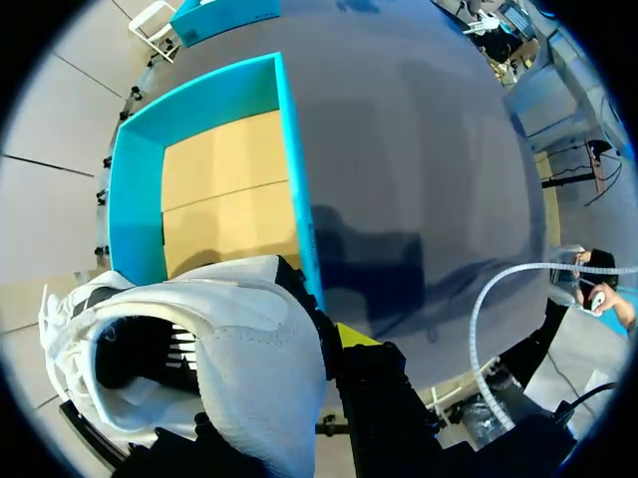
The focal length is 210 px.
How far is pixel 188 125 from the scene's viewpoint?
0.292 metres

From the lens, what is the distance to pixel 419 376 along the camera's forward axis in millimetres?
329

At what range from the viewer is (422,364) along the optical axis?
329 millimetres

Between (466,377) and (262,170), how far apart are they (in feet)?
6.231

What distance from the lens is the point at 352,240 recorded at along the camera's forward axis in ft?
1.078

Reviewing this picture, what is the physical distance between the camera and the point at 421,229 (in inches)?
12.79

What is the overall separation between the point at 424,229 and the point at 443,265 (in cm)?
7.5

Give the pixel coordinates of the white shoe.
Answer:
(230, 359)

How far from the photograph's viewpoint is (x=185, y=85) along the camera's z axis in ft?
0.630

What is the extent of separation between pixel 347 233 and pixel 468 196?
25.1cm

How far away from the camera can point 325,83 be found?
12.77 inches

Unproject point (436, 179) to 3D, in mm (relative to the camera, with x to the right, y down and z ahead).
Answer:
(212, -115, 322)

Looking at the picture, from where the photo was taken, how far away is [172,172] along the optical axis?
0.328 meters

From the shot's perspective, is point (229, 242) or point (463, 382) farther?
point (463, 382)

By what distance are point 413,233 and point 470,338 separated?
27.0 centimetres

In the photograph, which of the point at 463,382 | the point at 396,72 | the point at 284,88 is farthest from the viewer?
the point at 463,382

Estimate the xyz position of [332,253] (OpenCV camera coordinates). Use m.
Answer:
(0.023, 0.015, 0.330)

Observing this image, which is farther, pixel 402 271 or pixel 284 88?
pixel 402 271
